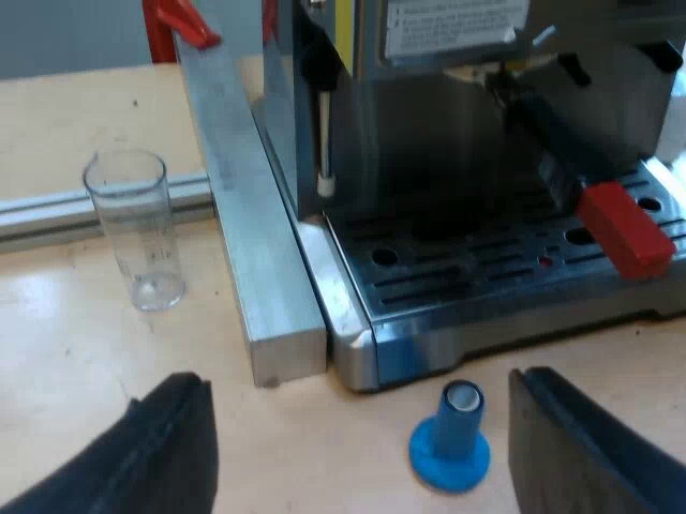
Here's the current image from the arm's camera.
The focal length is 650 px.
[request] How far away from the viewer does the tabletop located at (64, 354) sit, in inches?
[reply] 18.4 inches
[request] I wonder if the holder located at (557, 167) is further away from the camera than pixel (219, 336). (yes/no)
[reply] no
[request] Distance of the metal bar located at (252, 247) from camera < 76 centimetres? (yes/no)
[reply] yes
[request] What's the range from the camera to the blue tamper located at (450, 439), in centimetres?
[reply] 38.1 centimetres
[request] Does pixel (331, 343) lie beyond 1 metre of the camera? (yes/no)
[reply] no
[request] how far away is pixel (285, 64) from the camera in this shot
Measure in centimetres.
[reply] 43.6 centimetres
